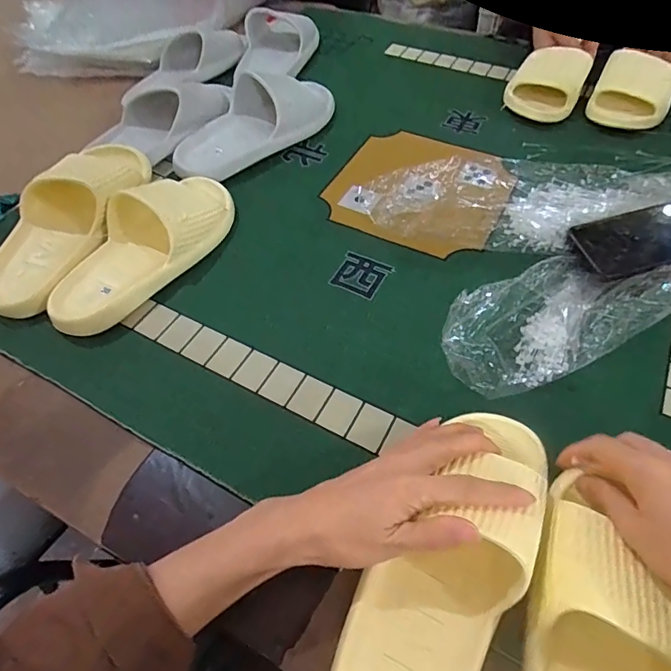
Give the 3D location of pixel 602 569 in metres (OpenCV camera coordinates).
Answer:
(0.165, 0.144, 0.287)

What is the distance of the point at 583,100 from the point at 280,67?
48.5 centimetres

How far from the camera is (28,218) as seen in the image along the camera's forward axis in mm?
519

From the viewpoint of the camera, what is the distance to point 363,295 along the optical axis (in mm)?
505

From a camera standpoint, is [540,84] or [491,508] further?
[540,84]

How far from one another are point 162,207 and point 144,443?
25.4cm

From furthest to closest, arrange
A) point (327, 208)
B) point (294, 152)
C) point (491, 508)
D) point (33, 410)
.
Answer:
point (294, 152)
point (327, 208)
point (33, 410)
point (491, 508)

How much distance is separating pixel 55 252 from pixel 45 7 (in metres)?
0.733

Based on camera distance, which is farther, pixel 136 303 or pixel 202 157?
pixel 202 157

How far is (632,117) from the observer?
0.658m

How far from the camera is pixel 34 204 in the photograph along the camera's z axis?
515 millimetres

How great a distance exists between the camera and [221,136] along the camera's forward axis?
0.645m

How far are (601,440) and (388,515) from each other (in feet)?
0.548

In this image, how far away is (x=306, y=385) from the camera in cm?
43.7

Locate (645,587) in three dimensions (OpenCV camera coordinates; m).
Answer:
(0.188, 0.153, 0.282)

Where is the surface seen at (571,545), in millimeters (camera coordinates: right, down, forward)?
(152, 136, 301)

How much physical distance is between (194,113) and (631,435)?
62.9cm

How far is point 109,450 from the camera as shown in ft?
1.326

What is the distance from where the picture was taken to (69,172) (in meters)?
0.527

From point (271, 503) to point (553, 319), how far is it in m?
0.305

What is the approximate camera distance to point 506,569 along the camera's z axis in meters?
0.315

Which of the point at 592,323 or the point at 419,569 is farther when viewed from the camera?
the point at 592,323

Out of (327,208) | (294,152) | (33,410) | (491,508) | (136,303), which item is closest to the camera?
(491,508)
